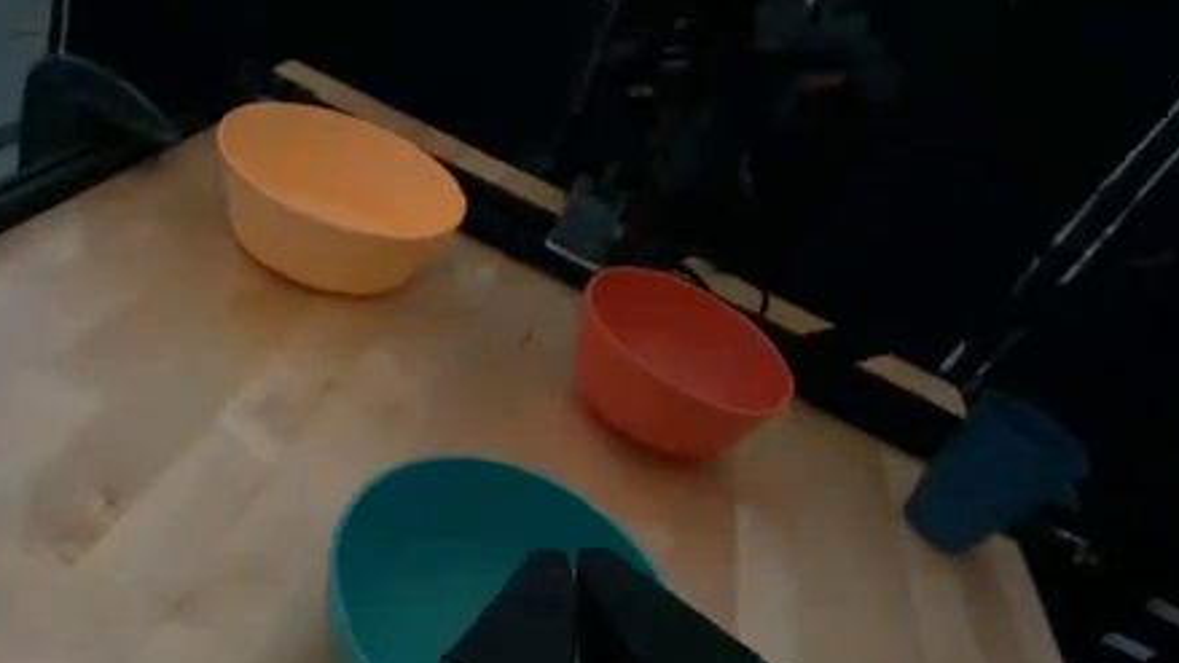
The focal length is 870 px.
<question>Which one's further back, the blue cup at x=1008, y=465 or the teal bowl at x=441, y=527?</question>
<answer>the blue cup</answer>
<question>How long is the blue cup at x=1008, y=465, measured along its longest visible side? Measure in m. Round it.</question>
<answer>roughly 0.12 metres</answer>
